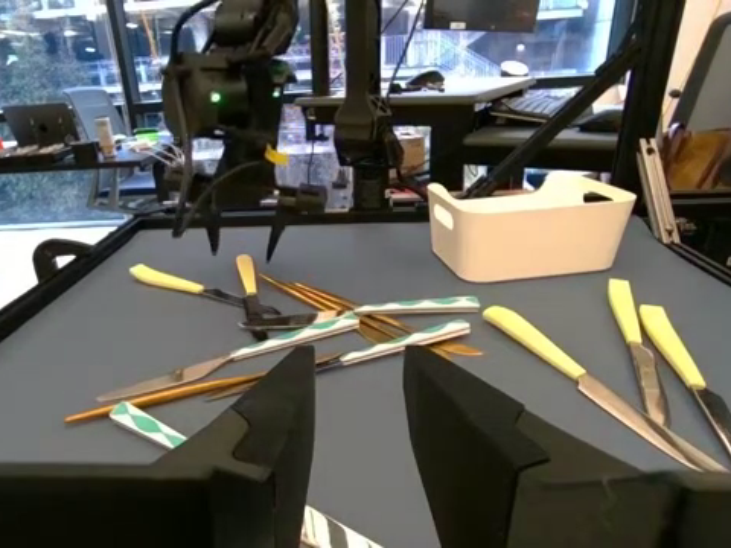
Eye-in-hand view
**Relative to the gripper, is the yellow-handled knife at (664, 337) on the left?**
no

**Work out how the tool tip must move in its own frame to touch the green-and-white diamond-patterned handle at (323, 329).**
0.001 m left, 0.138 m down, 0.304 m forward

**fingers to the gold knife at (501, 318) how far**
0.358 m

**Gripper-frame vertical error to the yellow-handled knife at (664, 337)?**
0.122 m down

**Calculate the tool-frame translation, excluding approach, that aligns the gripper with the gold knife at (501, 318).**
0.155 m right, 0.125 m down

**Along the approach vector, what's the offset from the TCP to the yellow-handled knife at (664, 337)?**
0.256 m

